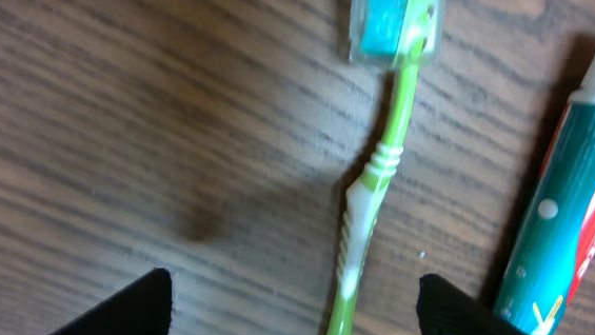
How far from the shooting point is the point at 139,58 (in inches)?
3.95

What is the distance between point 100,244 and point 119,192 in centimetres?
2.0

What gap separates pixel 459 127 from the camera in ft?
0.38

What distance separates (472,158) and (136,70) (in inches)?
4.42

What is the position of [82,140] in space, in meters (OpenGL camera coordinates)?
(-0.066, 0.008, -0.104)

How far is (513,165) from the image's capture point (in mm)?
119

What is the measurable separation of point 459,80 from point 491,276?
0.07 m

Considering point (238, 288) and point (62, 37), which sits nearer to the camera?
point (62, 37)

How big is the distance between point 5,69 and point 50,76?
0.01 m

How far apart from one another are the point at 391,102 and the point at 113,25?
0.284ft

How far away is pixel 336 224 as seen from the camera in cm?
11.8

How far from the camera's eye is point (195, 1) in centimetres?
9.8

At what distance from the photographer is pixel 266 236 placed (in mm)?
117

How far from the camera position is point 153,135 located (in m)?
0.11

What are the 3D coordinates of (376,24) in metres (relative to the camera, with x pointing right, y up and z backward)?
(0.021, 0.039, -0.092)

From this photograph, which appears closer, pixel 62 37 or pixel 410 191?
pixel 62 37

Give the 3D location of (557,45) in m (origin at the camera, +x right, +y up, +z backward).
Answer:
(0.085, 0.040, -0.111)

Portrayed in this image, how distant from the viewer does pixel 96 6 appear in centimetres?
9.6

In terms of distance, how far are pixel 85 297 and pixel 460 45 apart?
15.0 cm

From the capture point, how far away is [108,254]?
11.3 centimetres

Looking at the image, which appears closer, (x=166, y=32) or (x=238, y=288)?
(x=166, y=32)
